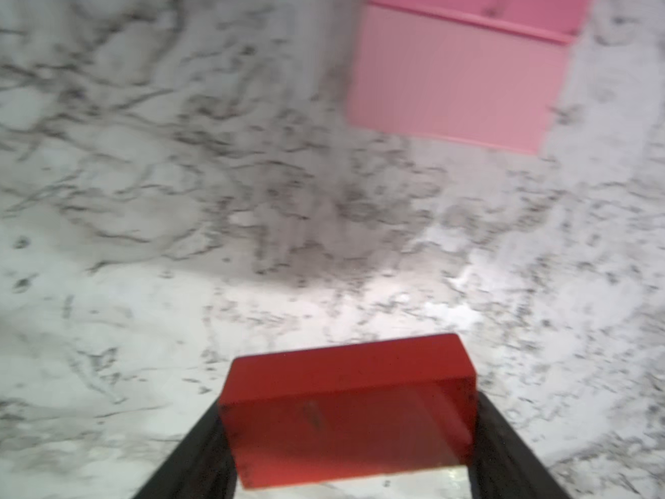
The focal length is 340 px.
A ruler laid along the red block seen at (326, 414) would read about 0.057 m.
